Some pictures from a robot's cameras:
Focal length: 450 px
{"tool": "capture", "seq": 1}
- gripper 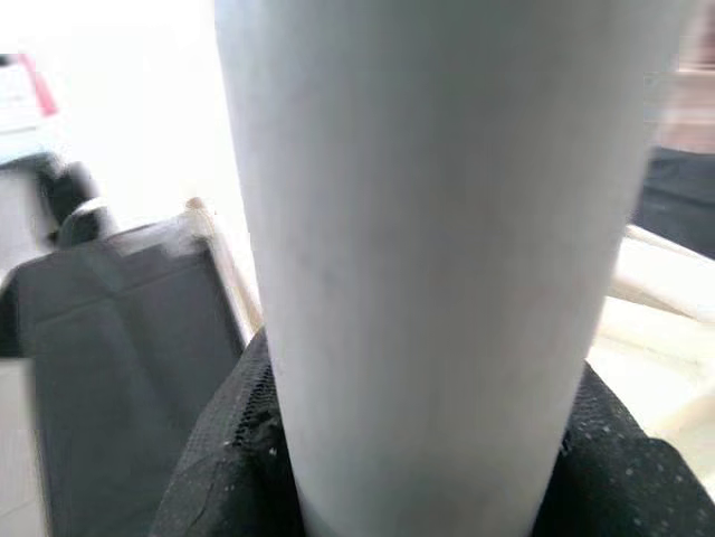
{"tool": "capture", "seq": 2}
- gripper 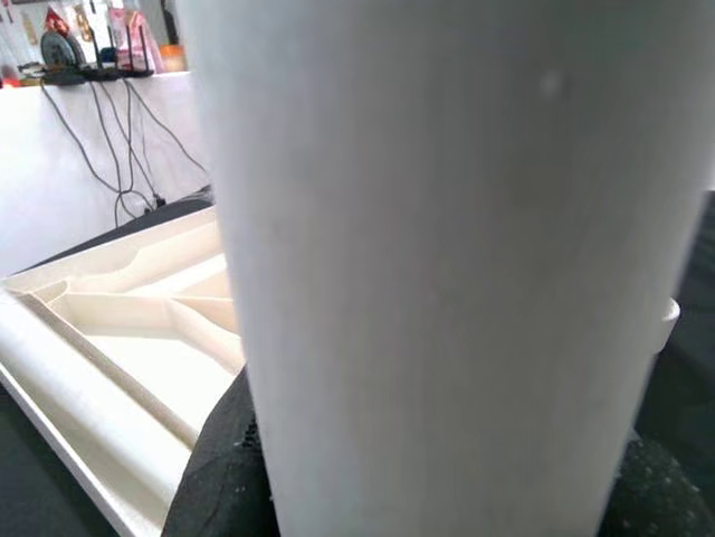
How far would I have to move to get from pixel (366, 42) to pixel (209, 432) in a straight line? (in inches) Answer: Approximately 2.3 inches.
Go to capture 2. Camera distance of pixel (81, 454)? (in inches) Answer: Around 8.8 inches.
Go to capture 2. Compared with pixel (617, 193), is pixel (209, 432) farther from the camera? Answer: yep
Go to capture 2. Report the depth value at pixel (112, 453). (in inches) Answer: It's about 8.9 inches away.
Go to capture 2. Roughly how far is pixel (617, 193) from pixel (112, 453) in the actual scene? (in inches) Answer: That's roughly 10.0 inches.
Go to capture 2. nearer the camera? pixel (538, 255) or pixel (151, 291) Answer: Pixel (538, 255) is the nearer one.
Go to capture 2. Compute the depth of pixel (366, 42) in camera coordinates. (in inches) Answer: 1.6 inches.
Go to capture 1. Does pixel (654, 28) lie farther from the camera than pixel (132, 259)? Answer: nope
